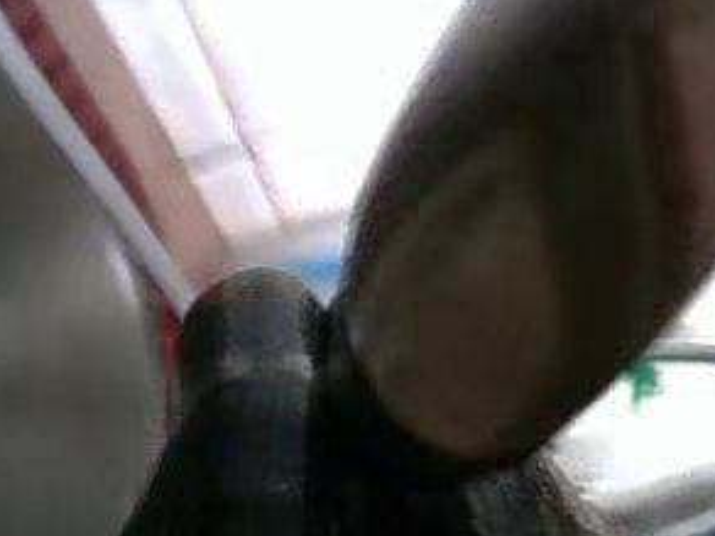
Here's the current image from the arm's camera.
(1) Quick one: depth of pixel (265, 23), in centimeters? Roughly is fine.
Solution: That's 46 cm.
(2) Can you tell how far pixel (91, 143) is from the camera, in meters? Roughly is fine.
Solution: It's roughly 0.36 m from the lens.
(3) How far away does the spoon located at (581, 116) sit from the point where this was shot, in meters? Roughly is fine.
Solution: I'd estimate 0.07 m.
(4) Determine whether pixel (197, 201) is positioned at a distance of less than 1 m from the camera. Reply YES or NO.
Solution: YES.
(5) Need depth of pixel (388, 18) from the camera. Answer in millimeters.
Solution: That's 470 mm.
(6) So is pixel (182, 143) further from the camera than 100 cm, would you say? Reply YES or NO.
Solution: NO.
